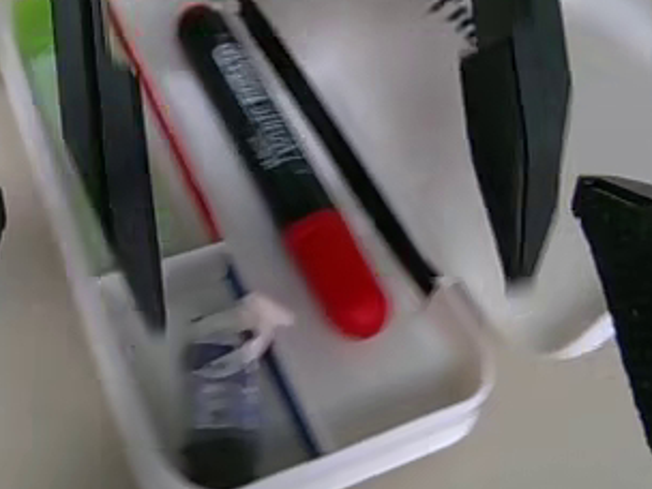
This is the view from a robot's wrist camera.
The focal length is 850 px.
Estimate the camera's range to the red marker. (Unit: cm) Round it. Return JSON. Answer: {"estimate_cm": 23}
